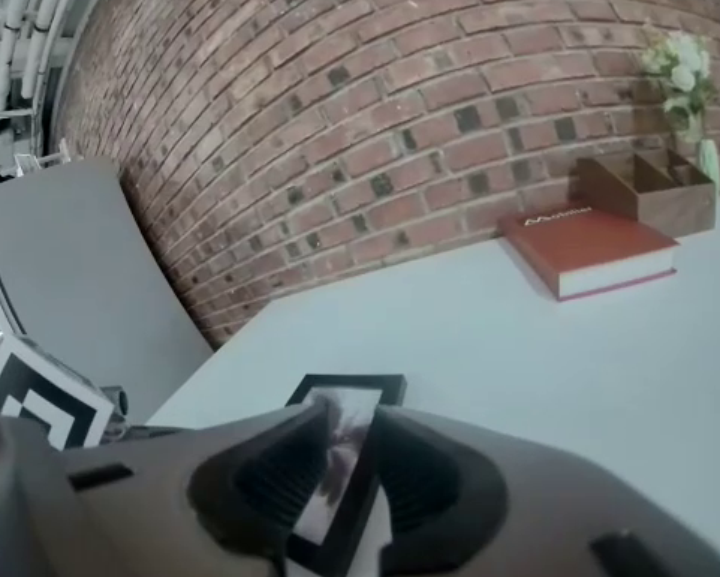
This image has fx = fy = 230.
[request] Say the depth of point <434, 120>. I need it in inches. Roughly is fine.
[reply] 13
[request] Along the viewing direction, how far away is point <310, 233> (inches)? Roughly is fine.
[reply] 20
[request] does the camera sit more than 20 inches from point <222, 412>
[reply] No
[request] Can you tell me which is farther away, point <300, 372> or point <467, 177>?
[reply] point <467, 177>
